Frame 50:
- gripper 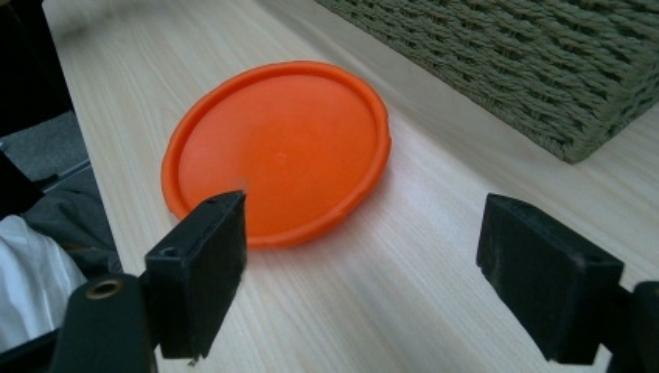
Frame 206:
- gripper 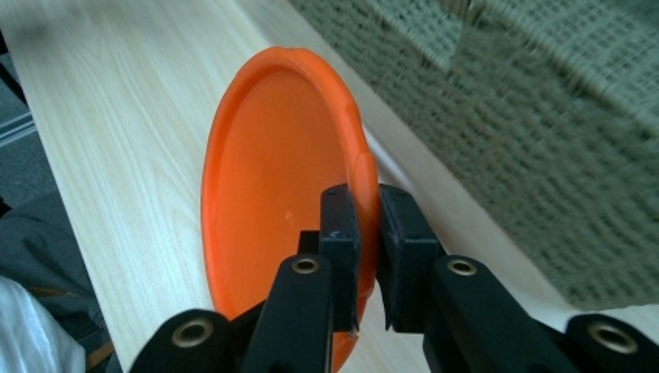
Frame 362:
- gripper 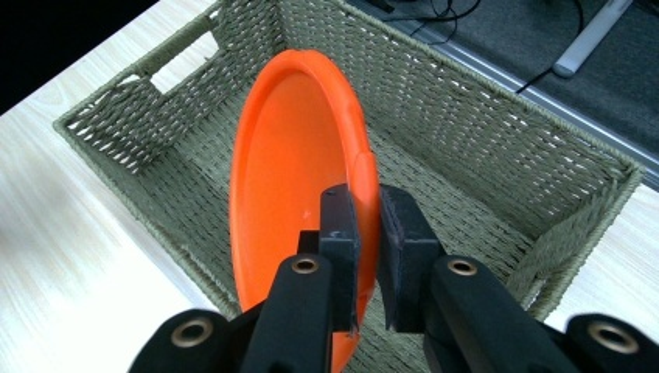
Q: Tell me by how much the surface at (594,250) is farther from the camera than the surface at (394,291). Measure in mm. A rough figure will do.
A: ~244 millimetres.
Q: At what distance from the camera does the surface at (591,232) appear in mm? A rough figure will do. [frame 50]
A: ~171 millimetres.
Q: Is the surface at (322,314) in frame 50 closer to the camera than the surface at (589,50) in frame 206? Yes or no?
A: Yes.
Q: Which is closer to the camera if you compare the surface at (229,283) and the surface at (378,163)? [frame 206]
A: The surface at (229,283).
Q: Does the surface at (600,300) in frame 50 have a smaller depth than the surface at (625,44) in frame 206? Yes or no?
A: Yes.
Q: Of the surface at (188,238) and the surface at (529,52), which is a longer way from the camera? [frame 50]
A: The surface at (529,52).
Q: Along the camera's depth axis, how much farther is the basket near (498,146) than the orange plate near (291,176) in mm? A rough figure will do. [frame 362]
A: ~112 millimetres.
